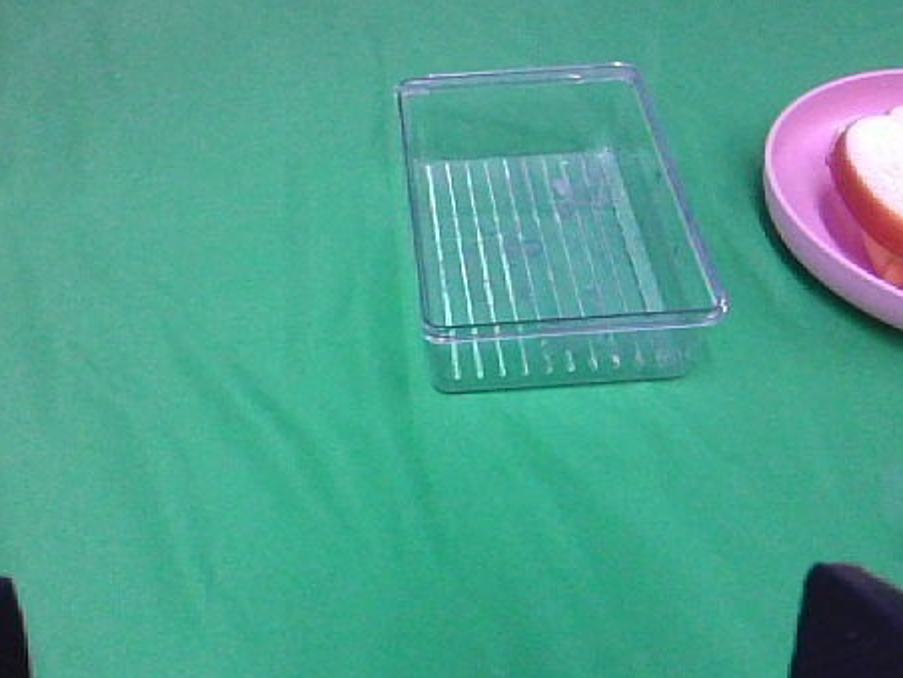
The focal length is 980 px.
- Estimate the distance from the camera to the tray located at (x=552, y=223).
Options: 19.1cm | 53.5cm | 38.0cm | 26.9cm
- 53.5cm
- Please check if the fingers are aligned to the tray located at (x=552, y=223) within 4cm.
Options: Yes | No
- No
